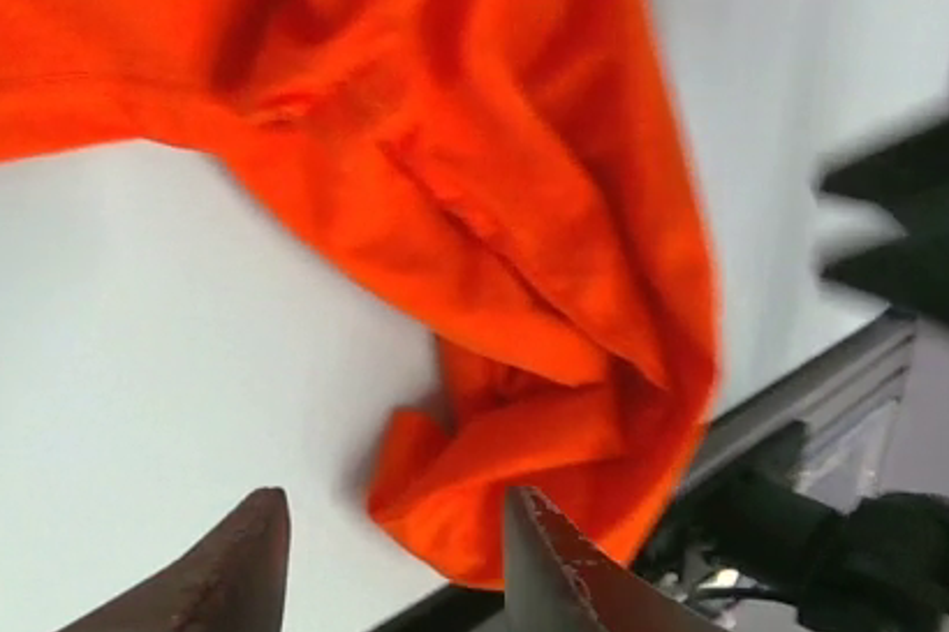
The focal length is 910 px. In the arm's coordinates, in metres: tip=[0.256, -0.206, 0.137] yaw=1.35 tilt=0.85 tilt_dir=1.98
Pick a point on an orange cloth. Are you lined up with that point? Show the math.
Orange cloth: pixel (396, 24)
Spot straight below the gripper: (63, 316)
Error right in the picture: about 0.080 m
Error up in the picture: about 0.067 m
Picture right, in the arm's axes = (cos(yaw), sin(yaw)) = (cos(1.35), sin(1.35)) = (0.219, 0.976)
Picture up, in the arm's axes = (-sin(yaw), cos(yaw)) = (-0.976, 0.219)
Move = error right * picture right + error up * picture up = 0.080 * (0.219, 0.976) + 0.067 * (-0.976, 0.219) = (-0.048, 0.093) m
New position = tip + move = (0.256, -0.206) + (-0.048, 0.093) = (0.208, -0.113) m
Length of the move = sqrt((-0.048)^2 + 0.093^2) = 0.105 m
Lined up (within 0.02 m)? 0.105 >= 0.02, so no
